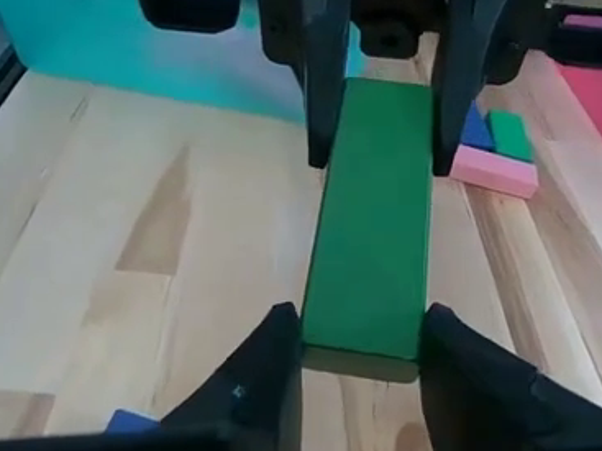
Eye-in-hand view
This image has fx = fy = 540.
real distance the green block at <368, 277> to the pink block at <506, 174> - 0.29 metres.
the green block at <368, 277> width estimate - 0.02 metres.
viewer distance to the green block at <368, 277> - 0.10 metres.
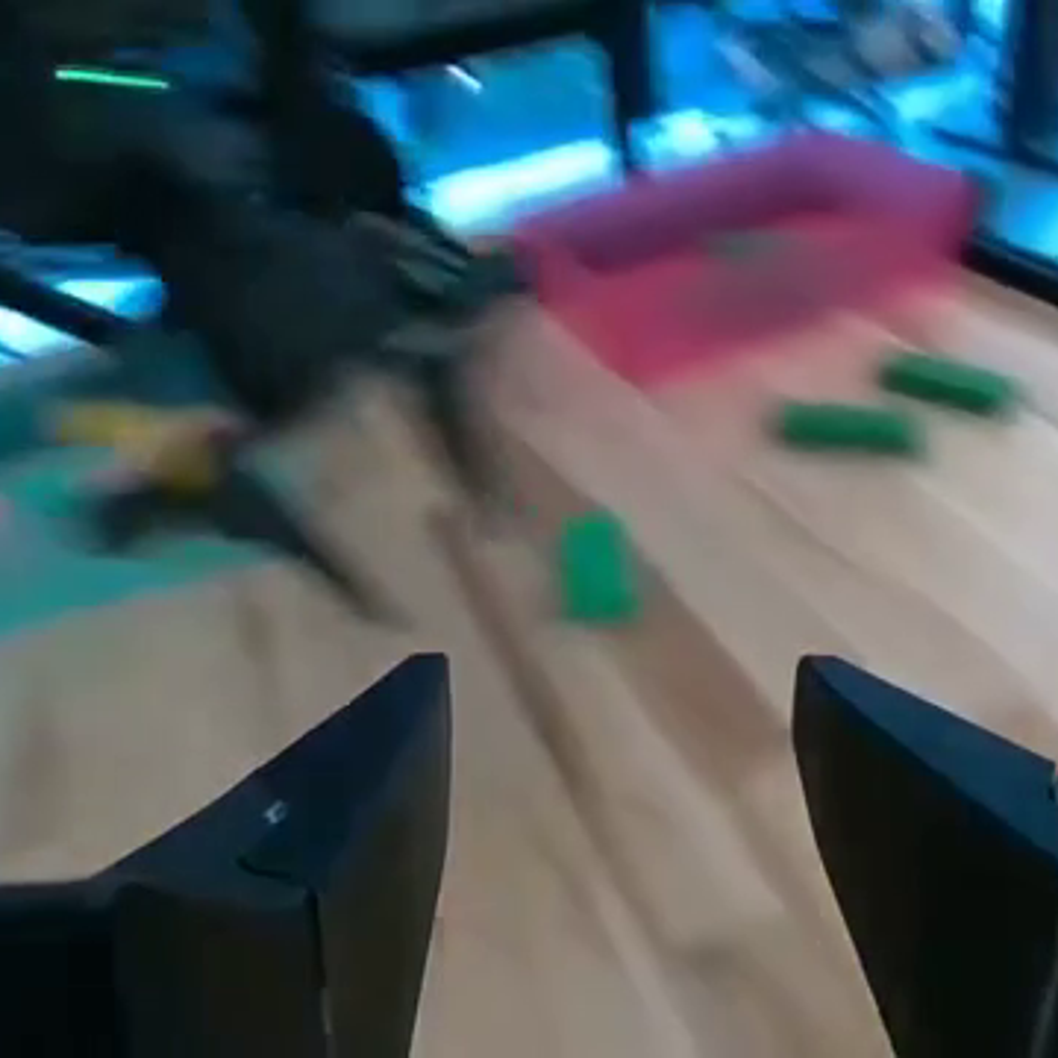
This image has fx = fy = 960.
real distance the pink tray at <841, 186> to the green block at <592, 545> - 0.43 metres.
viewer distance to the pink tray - 0.72 metres.
